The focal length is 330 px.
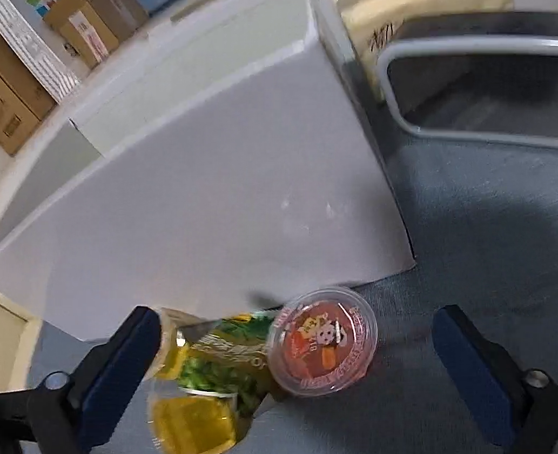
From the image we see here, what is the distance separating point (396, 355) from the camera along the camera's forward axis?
0.132 meters

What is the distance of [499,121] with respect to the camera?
15.1cm

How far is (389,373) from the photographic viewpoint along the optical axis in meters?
0.129

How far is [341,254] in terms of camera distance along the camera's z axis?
0.139 metres

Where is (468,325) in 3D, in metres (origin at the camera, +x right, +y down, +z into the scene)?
(0.058, 0.031, 0.087)

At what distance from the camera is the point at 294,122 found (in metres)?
0.089

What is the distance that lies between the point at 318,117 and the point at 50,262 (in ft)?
0.504

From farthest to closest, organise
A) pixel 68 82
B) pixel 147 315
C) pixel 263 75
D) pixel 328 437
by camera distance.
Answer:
1. pixel 68 82
2. pixel 328 437
3. pixel 147 315
4. pixel 263 75

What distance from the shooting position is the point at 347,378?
0.357 feet

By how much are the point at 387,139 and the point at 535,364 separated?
6.52 inches

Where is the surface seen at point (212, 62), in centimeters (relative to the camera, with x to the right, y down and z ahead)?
(-6.0, -14.3, 26.3)

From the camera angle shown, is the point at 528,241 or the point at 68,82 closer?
the point at 528,241

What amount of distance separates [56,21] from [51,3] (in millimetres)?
109

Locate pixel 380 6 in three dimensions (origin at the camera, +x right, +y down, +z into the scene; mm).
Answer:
(66, -147, 178)

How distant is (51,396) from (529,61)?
0.219m

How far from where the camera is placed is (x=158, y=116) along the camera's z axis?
0.304m

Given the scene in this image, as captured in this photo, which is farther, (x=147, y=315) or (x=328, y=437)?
(x=328, y=437)

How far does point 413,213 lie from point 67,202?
16.6 centimetres

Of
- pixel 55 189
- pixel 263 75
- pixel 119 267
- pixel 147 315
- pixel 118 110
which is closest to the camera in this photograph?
pixel 263 75

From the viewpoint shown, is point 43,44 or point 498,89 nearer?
point 498,89

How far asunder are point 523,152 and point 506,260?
7.3 centimetres

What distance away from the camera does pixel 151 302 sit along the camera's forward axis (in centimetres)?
17.5

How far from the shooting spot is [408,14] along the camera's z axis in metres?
0.173
